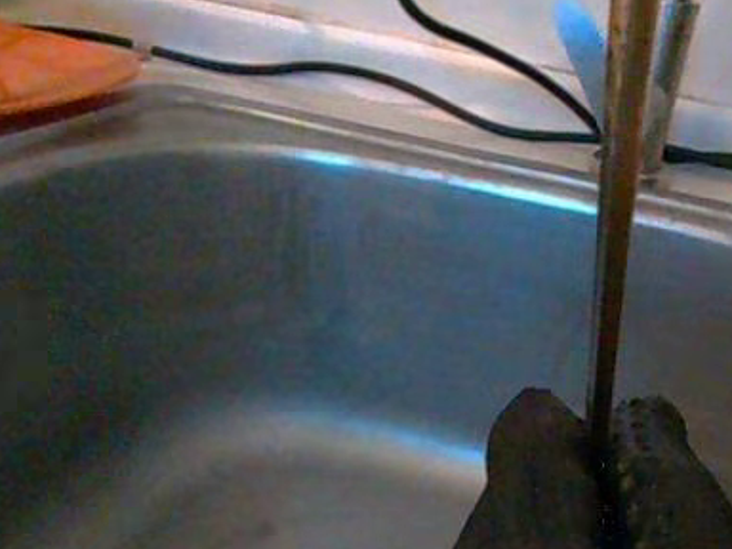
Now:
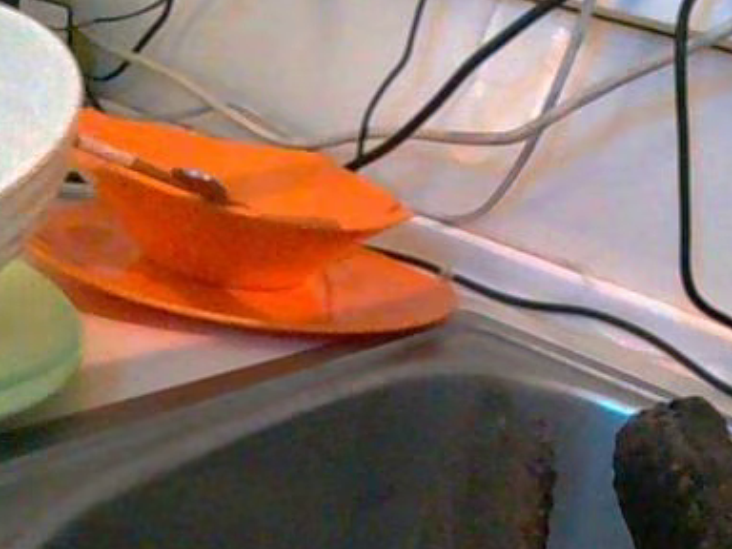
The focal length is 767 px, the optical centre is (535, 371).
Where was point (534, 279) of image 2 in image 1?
[252, 38]
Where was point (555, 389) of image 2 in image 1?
[284, 153]
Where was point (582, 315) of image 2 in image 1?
[314, 71]
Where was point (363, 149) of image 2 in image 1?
out of view
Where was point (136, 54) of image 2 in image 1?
out of view
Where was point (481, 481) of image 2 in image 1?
on the gripper
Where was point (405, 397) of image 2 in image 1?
[84, 187]
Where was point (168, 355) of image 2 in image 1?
out of view
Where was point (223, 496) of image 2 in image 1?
out of view
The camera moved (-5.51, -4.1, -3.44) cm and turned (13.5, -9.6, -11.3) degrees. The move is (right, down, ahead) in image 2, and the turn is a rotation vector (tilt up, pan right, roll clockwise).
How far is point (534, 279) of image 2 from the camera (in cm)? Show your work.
Same point in image 1: (252, 38)
Lens distortion: small
Without the rotation = (252, 38) rotated by (-13.5, 9.6, 11.3) degrees = (451, 213)
Disparity in x = 451 − 534 = -83 px
Pixels from centre = 451 − 535 = -84 px
Depth = (focal length × move right − pixels from centre × move ahead) / disparity = (767 × (-5.51) − (-84) × (-3.44)) / (-83) = (-4226.17 − 288.96) / (-83) = -4515.13 / (-83) = 54.4 cm
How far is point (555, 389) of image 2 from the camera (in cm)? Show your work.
Same point in image 1: (284, 153)
Lens distortion: small
Without the rotation = (284, 153) rotated by (-13.5, 9.6, 11.3) degrees = (454, 314)
Disparity in x = 454 − 555 = -101 px
Pixels from centre = 454 − 535 = -81 px
Depth = (focal length × move right − pixels from centre × move ahead) / disparity = (767 × (-5.51) − (-81) × (-3.44)) / (-101) = (-4226.17 − 278.64) / (-101) = -4504.81 / (-101) = 44.6 cm
